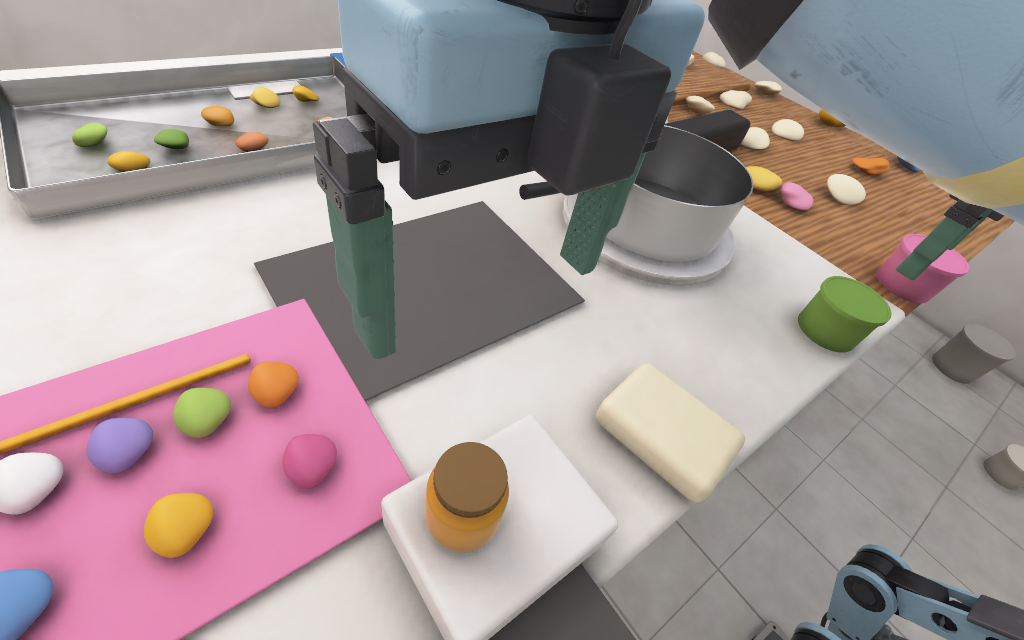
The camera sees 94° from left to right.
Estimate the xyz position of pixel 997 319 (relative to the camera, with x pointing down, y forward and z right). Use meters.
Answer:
(-0.002, 1.989, 2.025)

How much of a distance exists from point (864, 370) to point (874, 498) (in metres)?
0.597

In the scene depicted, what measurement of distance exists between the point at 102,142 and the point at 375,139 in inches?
43.22

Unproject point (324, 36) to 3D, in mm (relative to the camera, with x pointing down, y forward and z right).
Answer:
(-1705, 2868, -1127)

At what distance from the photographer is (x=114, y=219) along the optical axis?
78.3cm

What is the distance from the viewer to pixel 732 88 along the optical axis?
5.423 feet

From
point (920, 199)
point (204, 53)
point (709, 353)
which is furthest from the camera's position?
point (204, 53)

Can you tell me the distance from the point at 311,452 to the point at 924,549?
1.792 m

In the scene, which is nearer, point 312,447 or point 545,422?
point 312,447

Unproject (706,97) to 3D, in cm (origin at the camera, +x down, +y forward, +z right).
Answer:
(-74.2, 159.0, 64.8)

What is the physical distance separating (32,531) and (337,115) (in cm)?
95.1

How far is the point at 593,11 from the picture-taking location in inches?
4.81

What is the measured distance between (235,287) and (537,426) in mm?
510

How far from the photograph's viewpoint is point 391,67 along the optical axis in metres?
0.120

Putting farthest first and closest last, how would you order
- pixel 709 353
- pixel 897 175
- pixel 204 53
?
pixel 204 53 > pixel 897 175 > pixel 709 353

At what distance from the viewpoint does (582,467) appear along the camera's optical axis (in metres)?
0.616

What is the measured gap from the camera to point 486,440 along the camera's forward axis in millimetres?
543

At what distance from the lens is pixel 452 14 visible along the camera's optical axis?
0.364ft

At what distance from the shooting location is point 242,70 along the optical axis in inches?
44.32

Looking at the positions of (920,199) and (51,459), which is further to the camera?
(920,199)

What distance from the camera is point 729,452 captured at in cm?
60.8

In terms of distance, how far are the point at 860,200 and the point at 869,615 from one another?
3.119 feet

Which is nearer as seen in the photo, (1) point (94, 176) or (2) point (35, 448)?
(2) point (35, 448)
